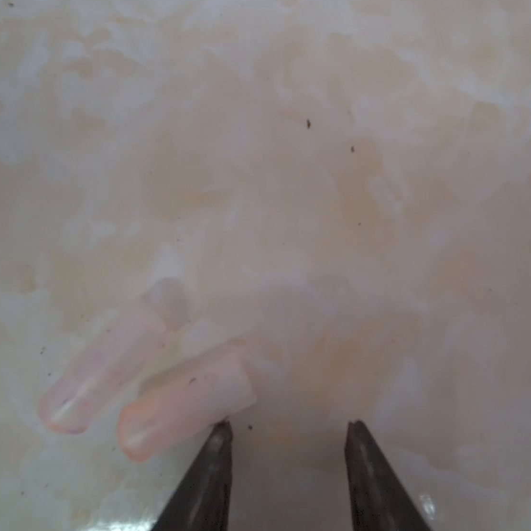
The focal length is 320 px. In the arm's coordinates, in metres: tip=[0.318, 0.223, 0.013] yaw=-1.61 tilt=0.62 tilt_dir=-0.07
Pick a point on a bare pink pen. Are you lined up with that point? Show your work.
Bare pink pen: at (105, 367)
Where the gripper would land if it went straight down: (285, 434)
Offset right in the picture: about -0.056 m
Offset up in the picture: about 0.019 m
Picture right, in the arm's axes = (cos(yaw), sin(yaw)) = (cos(-1.61), sin(-1.61)) = (-0.039, -0.999)
Picture up, in the arm's axes = (-sin(yaw), cos(yaw)) = (0.999, -0.039)
Move = offset right * picture right + offset up * picture up = -0.056 * (-0.039, -0.999) + 0.019 * (0.999, -0.039) = (0.021, 0.055) m
Goal = tip + move = (0.318, 0.223) + (0.021, 0.055) = (0.339, 0.278) m
Distance to move = sqrt(0.021^2 + 0.055^2) = 0.059 m
Lined up (within 0.02 m)? 0.059 >= 0.02, so no
